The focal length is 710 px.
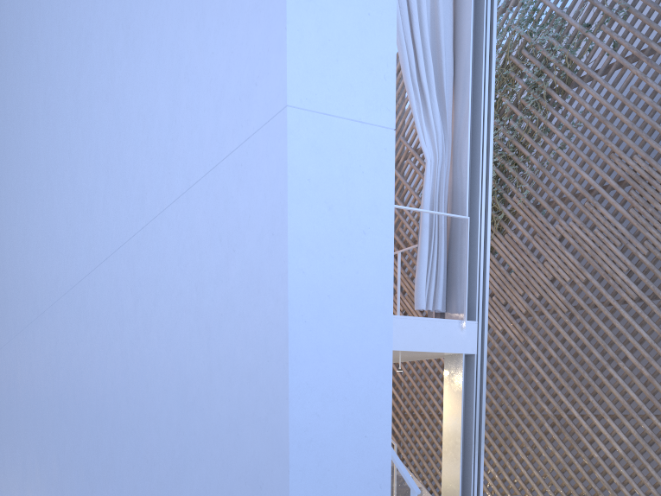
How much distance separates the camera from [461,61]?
403 cm

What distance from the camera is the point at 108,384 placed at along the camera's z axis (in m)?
2.13

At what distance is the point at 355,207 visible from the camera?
1.20 m

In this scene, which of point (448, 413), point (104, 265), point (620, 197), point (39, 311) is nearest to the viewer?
point (104, 265)

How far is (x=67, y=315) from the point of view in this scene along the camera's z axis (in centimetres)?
272

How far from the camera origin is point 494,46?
160 inches

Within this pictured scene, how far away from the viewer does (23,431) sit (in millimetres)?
3952

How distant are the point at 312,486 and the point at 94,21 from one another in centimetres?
172

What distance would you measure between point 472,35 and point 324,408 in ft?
10.5

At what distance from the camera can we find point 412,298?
6.69m

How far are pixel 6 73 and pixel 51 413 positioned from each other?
2.04m

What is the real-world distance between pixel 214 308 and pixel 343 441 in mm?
405

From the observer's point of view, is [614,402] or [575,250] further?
[575,250]

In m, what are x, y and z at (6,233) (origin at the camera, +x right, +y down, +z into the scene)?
(-1.93, -0.08, 4.48)

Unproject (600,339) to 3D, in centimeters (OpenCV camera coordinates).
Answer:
(188, 61, 508)

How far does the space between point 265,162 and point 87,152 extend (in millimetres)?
1369

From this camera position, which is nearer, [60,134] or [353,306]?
[353,306]

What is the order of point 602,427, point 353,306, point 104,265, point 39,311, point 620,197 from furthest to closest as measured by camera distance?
1. point 620,197
2. point 602,427
3. point 39,311
4. point 104,265
5. point 353,306

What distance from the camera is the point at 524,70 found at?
591 cm

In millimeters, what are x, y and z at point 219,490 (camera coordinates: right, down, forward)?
(-214, 444, 1300)

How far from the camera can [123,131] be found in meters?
2.02

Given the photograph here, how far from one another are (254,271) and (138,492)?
90 centimetres

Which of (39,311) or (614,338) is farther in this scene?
(614,338)
